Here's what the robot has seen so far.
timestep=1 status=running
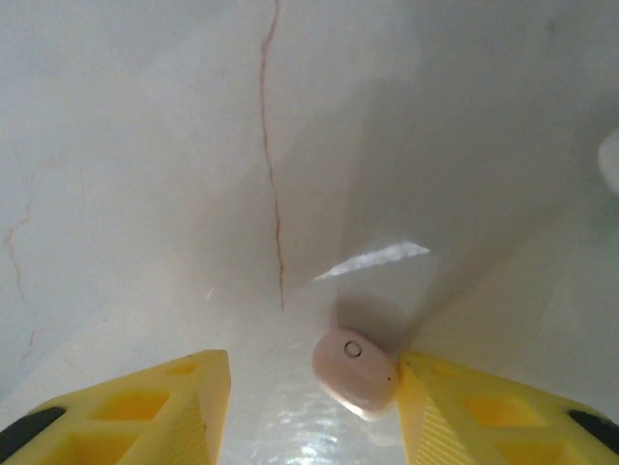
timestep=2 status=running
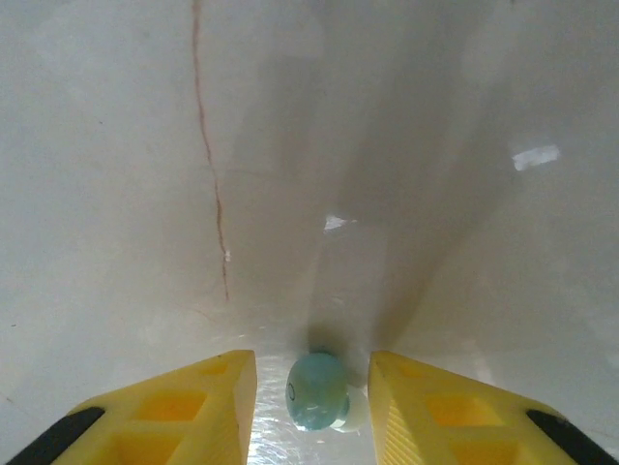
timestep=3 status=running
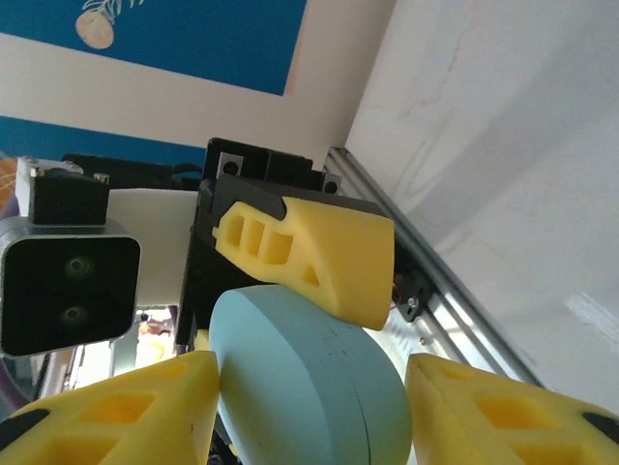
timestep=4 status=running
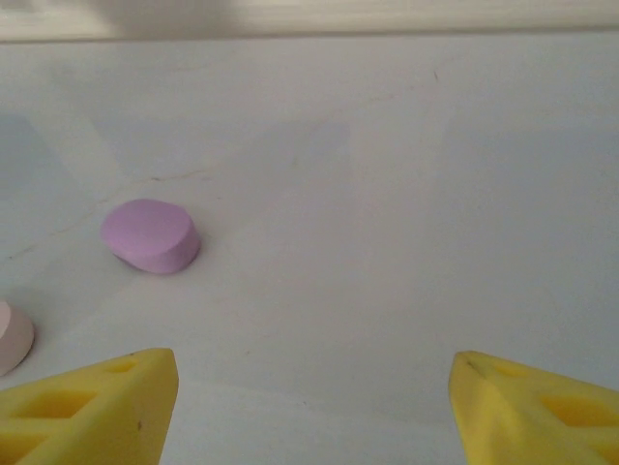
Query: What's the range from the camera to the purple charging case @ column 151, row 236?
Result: ~0.219 meters.
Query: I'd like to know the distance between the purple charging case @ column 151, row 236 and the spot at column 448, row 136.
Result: ~0.220 meters.
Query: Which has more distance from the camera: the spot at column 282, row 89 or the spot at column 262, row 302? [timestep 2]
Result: The spot at column 262, row 302.
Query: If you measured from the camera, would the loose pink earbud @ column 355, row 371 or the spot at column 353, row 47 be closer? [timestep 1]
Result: The spot at column 353, row 47.
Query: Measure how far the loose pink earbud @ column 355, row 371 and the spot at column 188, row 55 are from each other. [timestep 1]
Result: ~0.075 meters.
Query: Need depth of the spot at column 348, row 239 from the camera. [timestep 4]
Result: ~0.233 meters.
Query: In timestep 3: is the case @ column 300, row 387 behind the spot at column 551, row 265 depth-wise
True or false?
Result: False.
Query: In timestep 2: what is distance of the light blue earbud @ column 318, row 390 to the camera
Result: ~0.089 meters.
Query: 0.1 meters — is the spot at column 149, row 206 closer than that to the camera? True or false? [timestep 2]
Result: True.
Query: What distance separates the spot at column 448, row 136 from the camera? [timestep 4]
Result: ~0.284 meters.
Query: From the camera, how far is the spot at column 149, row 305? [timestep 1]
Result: ~0.119 meters.
